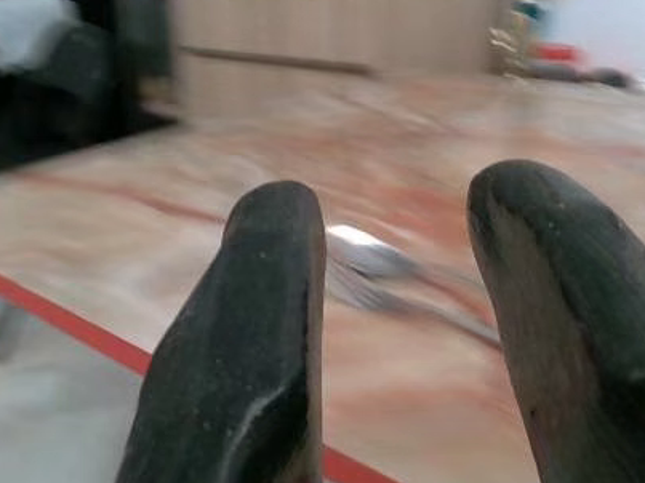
closer to viewer pixel (322, 165) vs pixel (188, 226): pixel (188, 226)
farther object (pixel (95, 258) | pixel (552, 114)): pixel (552, 114)
pixel (535, 106) depth from viewpoint (centimeters): 95.3
pixel (436, 293) depth (centimeters): 38.2
depth of pixel (364, 114) (centimeters): 91.2
